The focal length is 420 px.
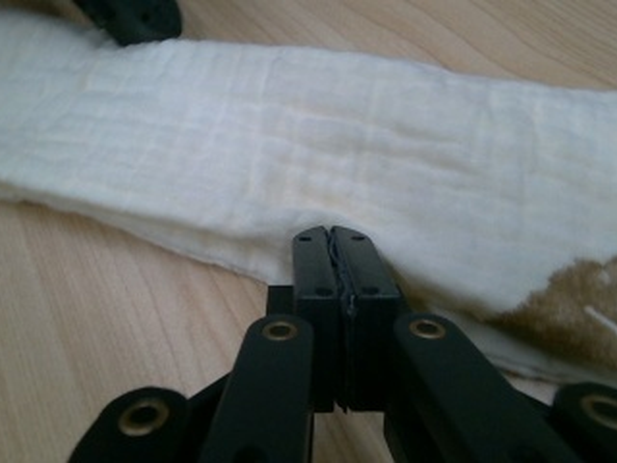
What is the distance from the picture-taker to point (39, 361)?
0.114 m

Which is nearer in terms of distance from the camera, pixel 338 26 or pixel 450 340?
pixel 450 340

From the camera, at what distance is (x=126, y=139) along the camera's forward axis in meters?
0.119

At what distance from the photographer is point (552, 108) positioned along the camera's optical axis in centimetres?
10.5

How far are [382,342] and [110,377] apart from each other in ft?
0.255

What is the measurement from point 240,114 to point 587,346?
101mm

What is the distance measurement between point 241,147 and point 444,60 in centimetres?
7.9

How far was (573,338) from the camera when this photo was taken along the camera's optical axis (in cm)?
8.5

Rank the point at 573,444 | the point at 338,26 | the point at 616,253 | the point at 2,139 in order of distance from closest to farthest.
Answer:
the point at 573,444 < the point at 616,253 < the point at 2,139 < the point at 338,26

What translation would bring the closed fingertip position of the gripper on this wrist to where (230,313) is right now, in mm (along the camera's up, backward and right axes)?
(-16, -1, -26)

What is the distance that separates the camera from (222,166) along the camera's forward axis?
0.110 m

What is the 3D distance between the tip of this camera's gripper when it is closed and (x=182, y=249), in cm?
4.3

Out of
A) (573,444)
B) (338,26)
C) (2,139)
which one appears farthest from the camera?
(338,26)

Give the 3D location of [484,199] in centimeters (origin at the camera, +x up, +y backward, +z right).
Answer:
(0.7, -9.6, 4.0)

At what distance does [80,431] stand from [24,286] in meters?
0.048

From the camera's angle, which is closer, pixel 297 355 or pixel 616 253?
pixel 297 355

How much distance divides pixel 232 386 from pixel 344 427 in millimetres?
54

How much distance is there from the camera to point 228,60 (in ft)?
0.444

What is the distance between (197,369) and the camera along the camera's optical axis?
109 millimetres

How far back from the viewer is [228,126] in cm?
11.9

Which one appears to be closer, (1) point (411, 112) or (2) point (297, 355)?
(2) point (297, 355)

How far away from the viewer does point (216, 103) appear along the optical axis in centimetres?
12.6

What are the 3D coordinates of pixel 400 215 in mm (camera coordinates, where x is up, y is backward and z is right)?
(4, -97, 21)

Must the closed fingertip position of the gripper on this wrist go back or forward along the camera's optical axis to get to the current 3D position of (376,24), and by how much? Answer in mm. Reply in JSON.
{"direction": "forward", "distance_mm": 41}

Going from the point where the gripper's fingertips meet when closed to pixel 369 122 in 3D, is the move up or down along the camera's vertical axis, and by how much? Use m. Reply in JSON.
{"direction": "up", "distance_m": 0.035}

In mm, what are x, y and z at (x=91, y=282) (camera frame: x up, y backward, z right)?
(-15, -122, -65)
